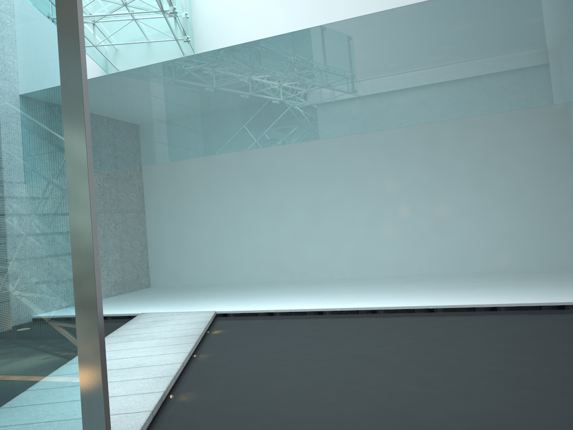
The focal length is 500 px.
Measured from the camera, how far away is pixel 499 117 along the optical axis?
6242 millimetres

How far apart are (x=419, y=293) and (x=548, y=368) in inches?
94.7

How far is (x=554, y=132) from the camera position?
19.8 feet

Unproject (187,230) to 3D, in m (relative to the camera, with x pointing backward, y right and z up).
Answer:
(-7.78, -1.55, -0.51)

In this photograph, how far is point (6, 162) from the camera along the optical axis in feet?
6.15

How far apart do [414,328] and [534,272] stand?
2796 millimetres

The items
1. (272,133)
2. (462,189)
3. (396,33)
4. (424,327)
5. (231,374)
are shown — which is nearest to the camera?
(231,374)

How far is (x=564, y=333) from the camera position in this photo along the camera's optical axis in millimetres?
3219

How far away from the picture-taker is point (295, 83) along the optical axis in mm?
4761

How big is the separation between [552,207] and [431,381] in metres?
4.35

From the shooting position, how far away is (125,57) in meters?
5.45

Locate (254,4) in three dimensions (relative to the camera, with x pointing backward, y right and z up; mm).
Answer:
(-4920, -314, 1914)

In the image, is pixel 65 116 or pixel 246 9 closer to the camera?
pixel 65 116

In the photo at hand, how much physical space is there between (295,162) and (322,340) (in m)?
3.90

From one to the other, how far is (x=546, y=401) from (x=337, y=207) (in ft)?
16.0

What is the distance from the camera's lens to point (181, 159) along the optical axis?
518cm

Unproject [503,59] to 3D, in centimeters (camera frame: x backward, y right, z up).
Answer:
(-412, 181, 115)

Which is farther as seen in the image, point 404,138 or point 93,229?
point 404,138

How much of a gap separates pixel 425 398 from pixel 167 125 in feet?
12.8

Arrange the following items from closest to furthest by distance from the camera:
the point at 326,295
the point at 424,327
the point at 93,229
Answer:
1. the point at 93,229
2. the point at 424,327
3. the point at 326,295

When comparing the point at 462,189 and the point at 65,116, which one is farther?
the point at 462,189

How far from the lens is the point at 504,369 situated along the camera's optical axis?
2.62m

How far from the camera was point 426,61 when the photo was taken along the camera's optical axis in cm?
434
